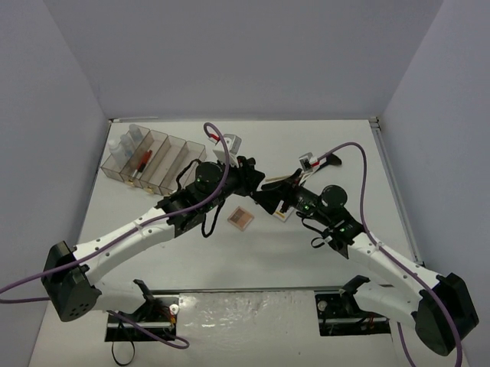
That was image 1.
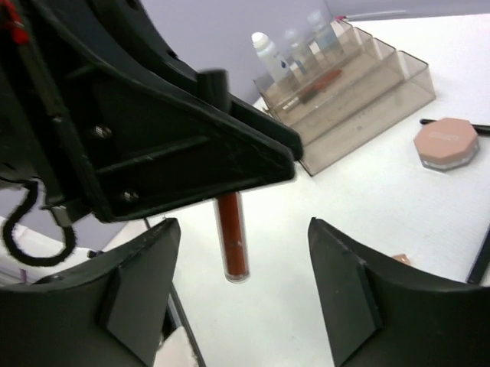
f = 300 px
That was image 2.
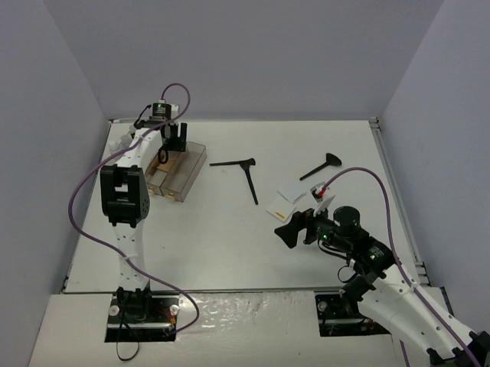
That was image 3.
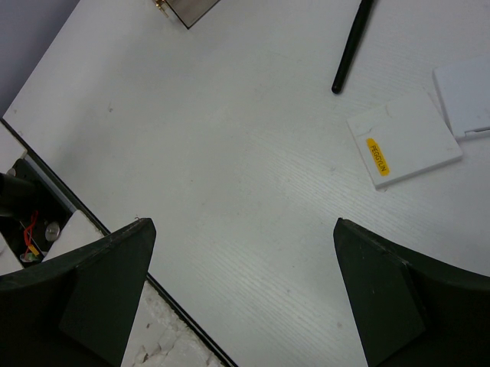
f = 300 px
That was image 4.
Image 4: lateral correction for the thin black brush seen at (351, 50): Right
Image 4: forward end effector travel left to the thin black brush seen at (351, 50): 24.1 centimetres
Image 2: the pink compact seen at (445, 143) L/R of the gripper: Right
